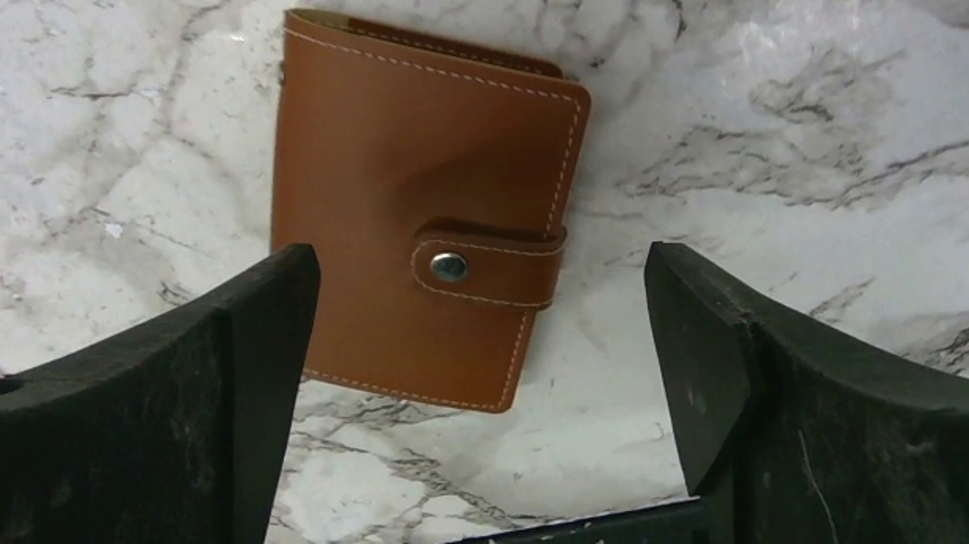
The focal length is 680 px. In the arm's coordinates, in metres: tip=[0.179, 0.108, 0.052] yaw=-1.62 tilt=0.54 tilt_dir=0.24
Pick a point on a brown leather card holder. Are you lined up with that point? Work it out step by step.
Brown leather card holder: at (433, 123)
Going straight down, the gripper lands at: (504, 209)
Gap right in the image ≈ -0.017 m
Gap up in the image ≈ 0.023 m
Image right, in the arm's axes = (cos(yaw), sin(yaw)) = (cos(-1.62), sin(-1.62)) = (-0.049, -0.999)
Image up, in the arm's axes = (-sin(yaw), cos(yaw)) = (0.999, -0.049)
Move = gap right × image right + gap up × image up = -0.017 × (-0.049, -0.999) + 0.023 × (0.999, -0.049) = (0.024, 0.016) m
Target = tip + move = (0.179, 0.108) + (0.024, 0.016) = (0.203, 0.124) m
Distance to move = √(0.024² + 0.016²) = 0.029 m
Lined up (within 0.02 m)? 0.029 ≥ 0.02, so no
